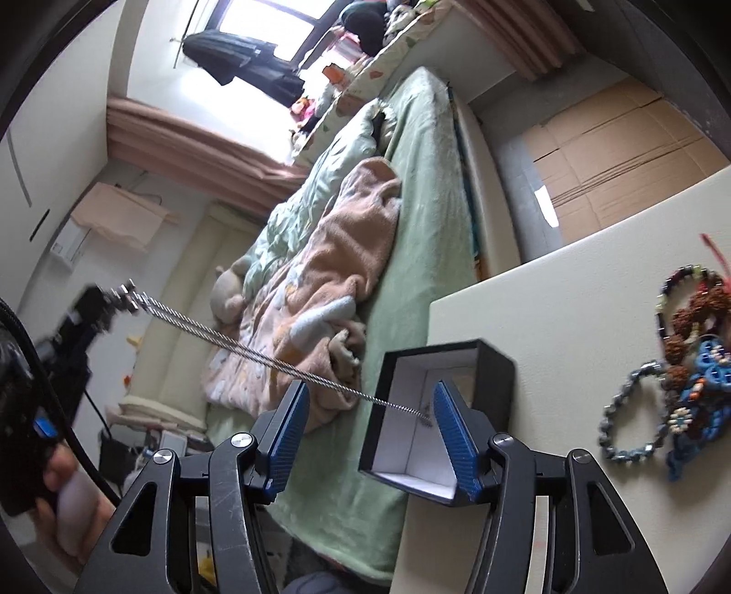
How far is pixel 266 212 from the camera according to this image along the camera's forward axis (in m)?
2.05

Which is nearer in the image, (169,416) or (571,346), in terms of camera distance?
(571,346)

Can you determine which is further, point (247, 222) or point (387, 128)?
point (247, 222)

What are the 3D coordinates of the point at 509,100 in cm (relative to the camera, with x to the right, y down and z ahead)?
(71.1, -109.0, 99.2)

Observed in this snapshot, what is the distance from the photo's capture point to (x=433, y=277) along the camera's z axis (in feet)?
1.17

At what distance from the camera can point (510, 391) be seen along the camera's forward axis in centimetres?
18.9

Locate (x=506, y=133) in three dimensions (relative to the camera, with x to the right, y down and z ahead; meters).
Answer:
(0.608, -0.809, 0.957)

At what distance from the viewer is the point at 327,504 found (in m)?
0.31

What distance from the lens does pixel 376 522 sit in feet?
0.78

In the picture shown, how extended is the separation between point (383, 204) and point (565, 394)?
426 millimetres

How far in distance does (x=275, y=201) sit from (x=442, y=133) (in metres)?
1.66

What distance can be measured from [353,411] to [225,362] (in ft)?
4.31

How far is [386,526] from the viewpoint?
22.5cm

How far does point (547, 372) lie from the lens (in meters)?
0.18

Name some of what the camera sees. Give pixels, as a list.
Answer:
- open box (457, 366)
- chain (274, 361)

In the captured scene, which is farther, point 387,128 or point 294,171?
point 294,171

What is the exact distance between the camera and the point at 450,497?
0.487ft

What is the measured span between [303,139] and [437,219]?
1.82 metres
